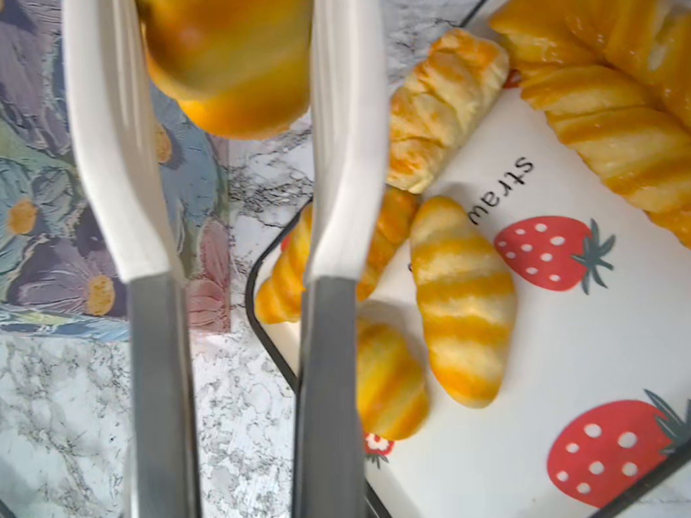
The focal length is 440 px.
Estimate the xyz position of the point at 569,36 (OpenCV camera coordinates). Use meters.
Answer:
(0.138, -0.134, 0.314)

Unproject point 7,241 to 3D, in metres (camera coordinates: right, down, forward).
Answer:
(-0.187, -0.009, 0.212)

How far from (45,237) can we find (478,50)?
304 millimetres

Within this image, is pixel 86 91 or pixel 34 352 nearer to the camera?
pixel 86 91

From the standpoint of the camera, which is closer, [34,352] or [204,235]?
[204,235]

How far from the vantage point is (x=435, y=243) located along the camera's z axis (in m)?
0.318

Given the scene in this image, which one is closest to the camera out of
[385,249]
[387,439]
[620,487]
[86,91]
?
[86,91]

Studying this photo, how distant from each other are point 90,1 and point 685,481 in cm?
34.3

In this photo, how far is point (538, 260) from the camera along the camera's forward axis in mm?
327

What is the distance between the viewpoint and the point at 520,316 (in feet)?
1.063

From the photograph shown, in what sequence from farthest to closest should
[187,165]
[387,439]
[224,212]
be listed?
1. [224,212]
2. [187,165]
3. [387,439]

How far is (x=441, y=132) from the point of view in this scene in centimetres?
32.4

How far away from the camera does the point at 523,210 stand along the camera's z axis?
33.7cm

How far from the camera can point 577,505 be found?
289 millimetres

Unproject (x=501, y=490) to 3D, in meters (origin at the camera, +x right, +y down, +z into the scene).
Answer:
(0.092, 0.134, 0.307)

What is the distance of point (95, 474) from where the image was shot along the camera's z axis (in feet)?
1.415

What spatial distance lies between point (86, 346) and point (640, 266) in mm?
510

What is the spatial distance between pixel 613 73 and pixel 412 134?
117 millimetres

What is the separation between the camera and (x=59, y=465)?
0.452 metres

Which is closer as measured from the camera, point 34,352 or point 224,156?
point 224,156

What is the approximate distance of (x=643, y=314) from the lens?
0.303 metres

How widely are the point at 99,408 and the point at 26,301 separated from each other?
27.0 cm

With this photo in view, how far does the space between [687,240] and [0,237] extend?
37.1 centimetres
